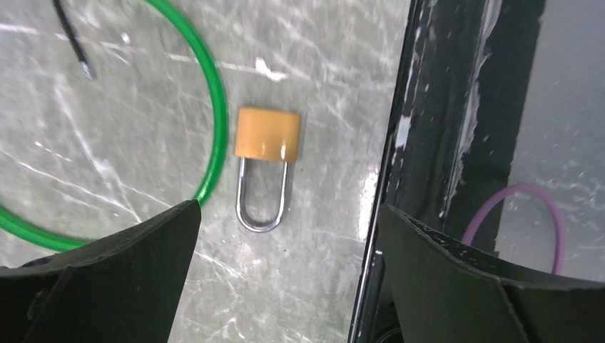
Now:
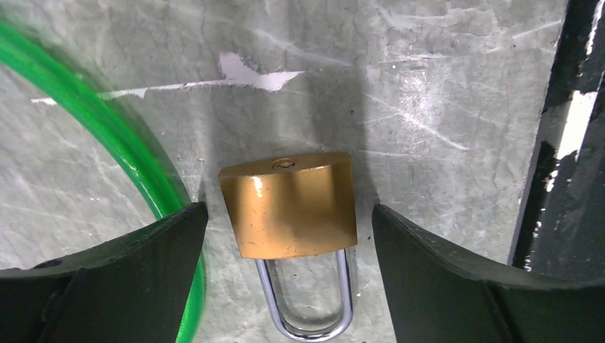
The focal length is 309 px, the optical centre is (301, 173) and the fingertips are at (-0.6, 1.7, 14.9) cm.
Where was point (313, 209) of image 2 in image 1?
[278, 136]
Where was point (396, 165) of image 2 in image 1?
[322, 131]
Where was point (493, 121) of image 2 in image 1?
[367, 120]
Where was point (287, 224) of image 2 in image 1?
[264, 139]
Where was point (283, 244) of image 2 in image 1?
[257, 150]
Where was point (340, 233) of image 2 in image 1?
[288, 154]
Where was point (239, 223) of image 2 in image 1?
[240, 132]
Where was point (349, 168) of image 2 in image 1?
[300, 122]
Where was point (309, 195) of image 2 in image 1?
[279, 128]
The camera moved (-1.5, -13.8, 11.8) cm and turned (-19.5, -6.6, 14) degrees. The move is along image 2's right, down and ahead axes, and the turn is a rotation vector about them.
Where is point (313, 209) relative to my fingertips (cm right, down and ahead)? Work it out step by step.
Same point in image 1: (278, 136)
Lens distortion: small
With the camera's turn undone = (278, 136) rotated by (19.5, 6.6, -14) degrees = (290, 25)
Parallax in y = 25 − 209 = -184 px
Pixels from centre = 25 − 173 = -148 px
Depth = (focal length × move down − pixels from centre × move ahead) ÷ parallax = (309 × (-13.8) − (-148) × 11.8) ÷ (-184) = (-4264.2 − (-1746.4)) ÷ (-184) = -2517.8 ÷ (-184) = 13.7 cm
Right of the camera = (x − centre x) × depth ÷ focal length = (313 − 301) × 13.7 ÷ 309 = 0.5 cm
Down from the camera = (y − centre y) × depth ÷ focal length = (209 − 173) × 13.7 ÷ 309 = 1.6 cm
From the fingertips = (right, down, depth) − fingertips = (0.5, 1.6, 13.7) − (-0.6, 1.7, 14.9) = (1.1, -0.1, -1.2) cm
Between the fingers? maybe
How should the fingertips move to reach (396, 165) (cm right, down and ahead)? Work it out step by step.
Same point in image 1: (322, 131)
Lens distortion: small
With the camera's turn undone = (322, 131) rotated by (19.5, 6.6, -14) degrees = (336, 4)
Parallax in y = 4 − 165 = -161 px
Pixels from centre = 4 − 173 = -169 px
Depth = (focal length × move down − pixels from centre × move ahead) ÷ parallax = (309 × (-13.8) − (-169) × 11.8) ÷ (-161) = (-4264.2 − (-1994.2)) ÷ (-161) = -2270 ÷ (-161) = 14.1 cm
Right of the camera = (x − centre x) × depth ÷ focal length = (396 − 301) × 14.1 ÷ 309 = 4.3 cm
Down from the camera = (y − centre y) × depth ÷ focal length = (165 − 173) × 14.1 ÷ 309 = -0.4 cm
From the fingertips = (right, down, depth) − fingertips = (4.3, -0.4, 14.1) − (-0.6, 1.7, 14.9) = (4.9, -2.1, -0.8) cm
Between the fingers? no
